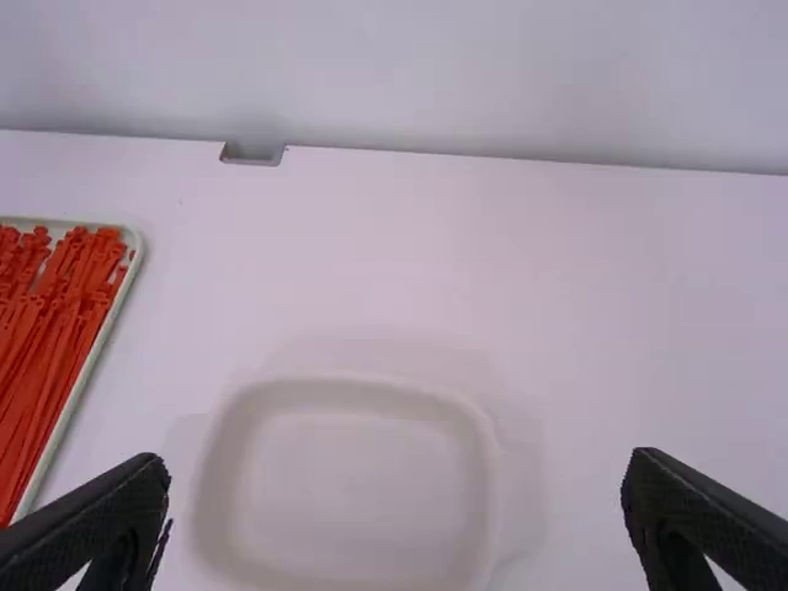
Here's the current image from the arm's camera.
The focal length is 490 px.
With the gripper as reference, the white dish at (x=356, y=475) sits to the left.
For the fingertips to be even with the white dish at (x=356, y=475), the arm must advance 0.176 m.
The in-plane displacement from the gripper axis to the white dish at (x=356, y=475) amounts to 0.029 m left and 0.181 m down.
